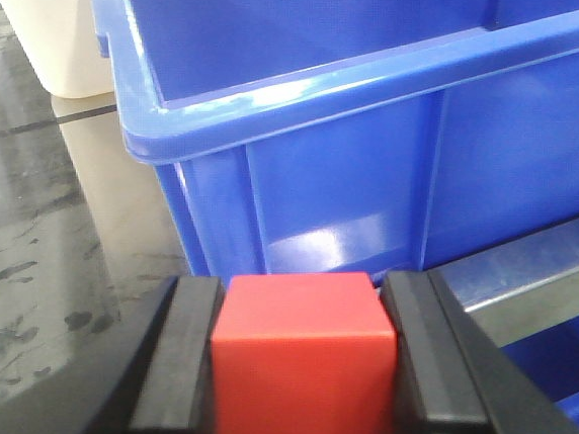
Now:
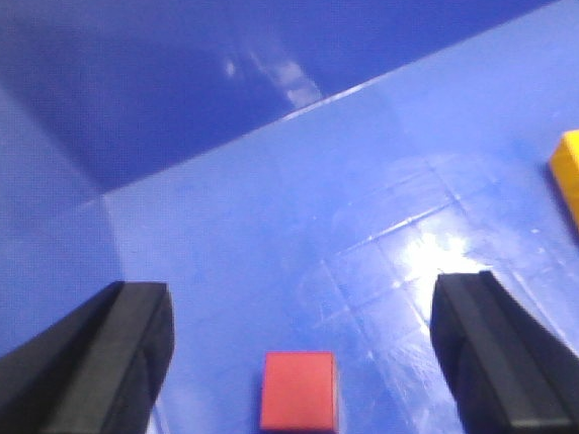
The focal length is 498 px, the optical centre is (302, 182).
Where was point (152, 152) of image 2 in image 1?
[198, 74]
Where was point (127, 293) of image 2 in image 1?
on the gripper
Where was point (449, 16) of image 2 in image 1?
[396, 19]
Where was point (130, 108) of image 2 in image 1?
[191, 34]
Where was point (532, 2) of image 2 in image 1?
[452, 22]
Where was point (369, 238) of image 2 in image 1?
hidden
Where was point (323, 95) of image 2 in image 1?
[313, 60]
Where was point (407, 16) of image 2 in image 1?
[368, 12]
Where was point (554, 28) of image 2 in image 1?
[466, 37]
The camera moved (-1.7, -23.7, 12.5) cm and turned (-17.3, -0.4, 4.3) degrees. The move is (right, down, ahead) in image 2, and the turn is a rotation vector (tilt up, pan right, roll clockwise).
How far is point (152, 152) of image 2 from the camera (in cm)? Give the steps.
In image 1: (198, 74)
Lens distortion: small
With the camera's turn undone = (198, 74) rotated by (17.3, 0.4, -4.3) degrees = (175, -90)
Disparity in y = -90 - 152 = -242 px
Pixels from centre = -90 - 182 = -272 px
Depth = (focal length * move down - pixels from centre * move ahead) / disparity = (498 * (-23.7) - (-272) * 12.5) / (-242) = (-11802.6 - (-3400)) / (-242) = -8402.6 / (-242) = 34.7 cm
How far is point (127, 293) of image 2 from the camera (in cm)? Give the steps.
In image 1: it moves with the camera, so can't triangulate
Depth by eye ≈ 10.3 cm
